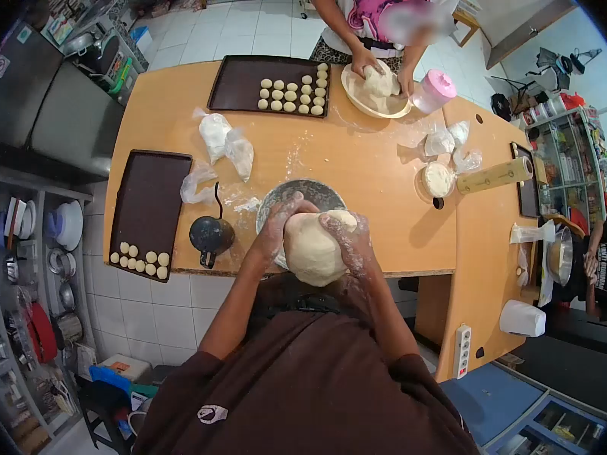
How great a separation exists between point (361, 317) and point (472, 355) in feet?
2.479

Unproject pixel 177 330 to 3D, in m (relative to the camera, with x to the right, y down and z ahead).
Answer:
(-0.816, 0.657, 1.241)

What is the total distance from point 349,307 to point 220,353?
24.5 cm

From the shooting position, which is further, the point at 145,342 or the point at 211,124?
the point at 145,342

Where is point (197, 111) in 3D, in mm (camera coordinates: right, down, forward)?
(-314, -348, 582)

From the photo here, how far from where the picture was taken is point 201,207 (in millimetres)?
592

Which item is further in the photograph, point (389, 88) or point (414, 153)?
point (414, 153)

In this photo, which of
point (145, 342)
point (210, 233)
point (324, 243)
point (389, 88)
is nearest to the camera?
point (324, 243)

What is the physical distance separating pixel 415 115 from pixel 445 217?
14.81 inches

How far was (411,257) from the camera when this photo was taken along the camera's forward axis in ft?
2.140

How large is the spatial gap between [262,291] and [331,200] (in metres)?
0.285

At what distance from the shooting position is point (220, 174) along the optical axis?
61.4 cm

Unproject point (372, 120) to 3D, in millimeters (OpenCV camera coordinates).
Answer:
(223, -350, 681)

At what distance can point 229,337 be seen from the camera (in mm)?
319

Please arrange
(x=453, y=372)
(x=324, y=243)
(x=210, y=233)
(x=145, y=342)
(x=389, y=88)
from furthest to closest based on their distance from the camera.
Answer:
1. (x=145, y=342)
2. (x=453, y=372)
3. (x=389, y=88)
4. (x=210, y=233)
5. (x=324, y=243)

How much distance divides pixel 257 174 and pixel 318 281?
0.363 metres

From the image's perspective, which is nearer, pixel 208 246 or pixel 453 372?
pixel 208 246

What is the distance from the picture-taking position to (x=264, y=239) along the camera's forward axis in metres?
0.349

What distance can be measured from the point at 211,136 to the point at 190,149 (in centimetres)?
7.8

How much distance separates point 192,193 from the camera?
0.562 meters

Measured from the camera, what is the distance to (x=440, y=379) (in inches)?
25.46

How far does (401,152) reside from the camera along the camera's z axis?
68.3cm

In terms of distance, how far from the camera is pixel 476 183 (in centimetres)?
60.6
